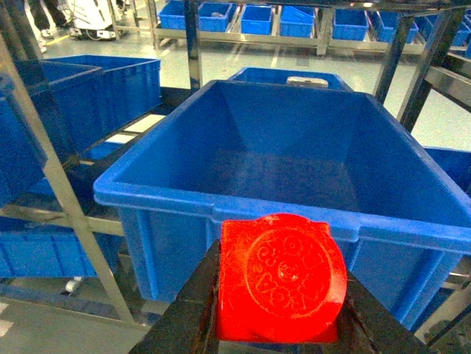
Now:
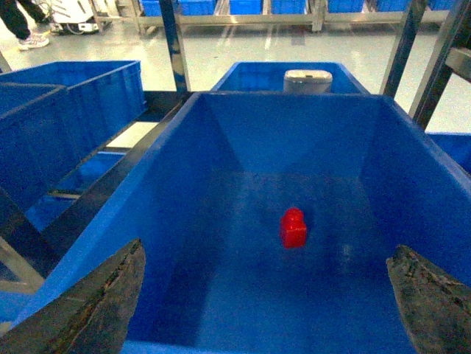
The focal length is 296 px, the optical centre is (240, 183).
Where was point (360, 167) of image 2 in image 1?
[345, 153]
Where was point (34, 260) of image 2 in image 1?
[76, 190]
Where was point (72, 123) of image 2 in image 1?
[102, 101]
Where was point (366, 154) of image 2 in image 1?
[350, 142]
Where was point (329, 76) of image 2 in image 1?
[325, 82]
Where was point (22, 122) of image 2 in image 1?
[68, 90]
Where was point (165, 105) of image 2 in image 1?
[178, 101]
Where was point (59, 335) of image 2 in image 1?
on the gripper
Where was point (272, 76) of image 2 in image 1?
[276, 81]
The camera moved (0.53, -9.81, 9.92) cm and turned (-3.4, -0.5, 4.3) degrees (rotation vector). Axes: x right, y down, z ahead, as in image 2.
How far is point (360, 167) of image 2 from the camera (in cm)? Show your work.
In image 1: (345, 153)
Lens distortion: small
Without the rotation = (345, 153) rotated by (3.4, 0.5, -4.3) degrees = (346, 127)
Shift in y = 127 - 167 = -40 px
Pixels from centre = 127 - 183 = -56 px
Depth = (focal length × move down - pixels from centre × move ahead) / shift = (296 × (-9.81) - (-56) × 9.92) / (-40) = (-2903.76 - (-555.52)) / (-40) = -2348.24 / (-40) = 58.7 cm
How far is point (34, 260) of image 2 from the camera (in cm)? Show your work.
In image 1: (76, 190)
Lens distortion: small
Without the rotation = (76, 190) rotated by (3.4, 0.5, -4.3) degrees = (80, 185)
Shift in y = 185 - 260 = -75 px
Pixels from centre = 185 - 183 = 2 px
Depth = (focal length × move down - pixels from centre × move ahead) / shift = (296 × (-9.81) - 2 × 9.92) / (-75) = (-2903.76 - 19.84) / (-75) = -2923.6 / (-75) = 39.0 cm
